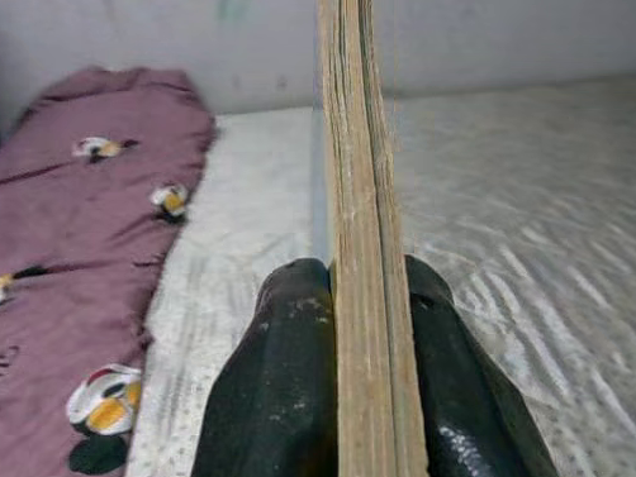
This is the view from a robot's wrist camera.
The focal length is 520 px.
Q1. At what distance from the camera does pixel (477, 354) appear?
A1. About 68 millimeters.

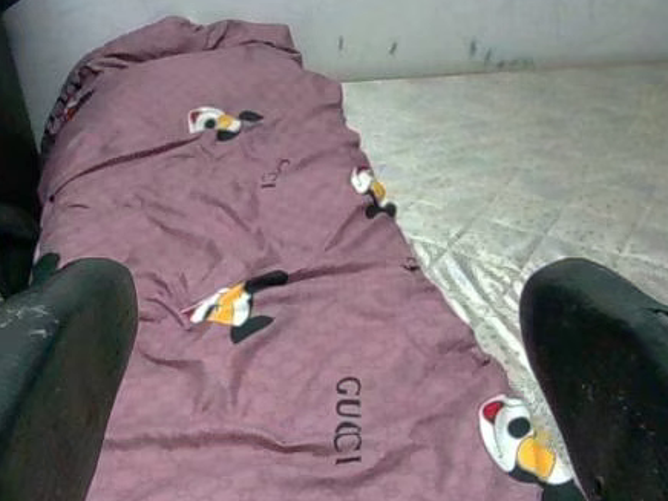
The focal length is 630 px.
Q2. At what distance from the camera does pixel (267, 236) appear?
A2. About 775 millimeters.

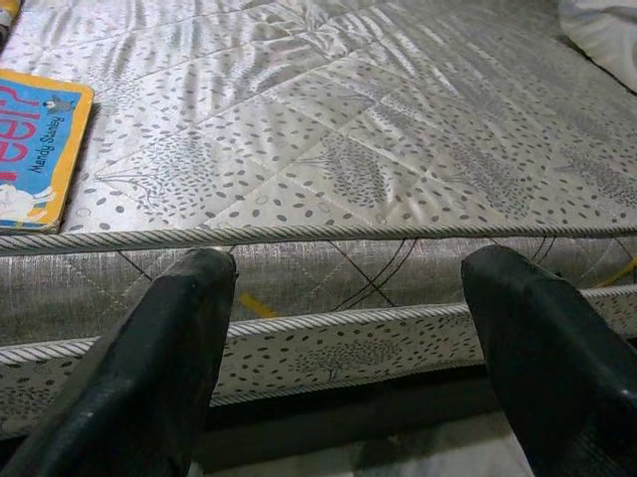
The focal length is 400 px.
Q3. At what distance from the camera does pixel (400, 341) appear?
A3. About 377 millimeters.

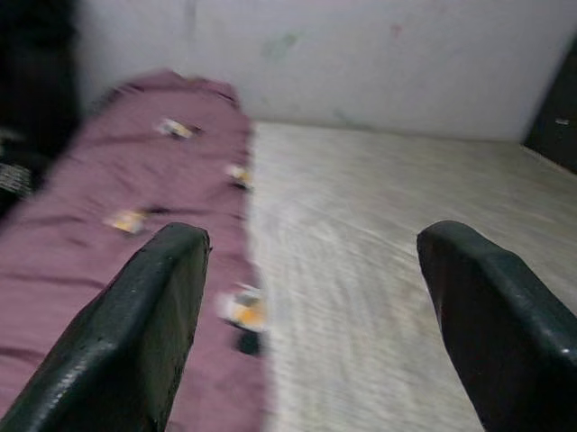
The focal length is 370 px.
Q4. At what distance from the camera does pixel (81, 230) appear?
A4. About 695 millimeters.

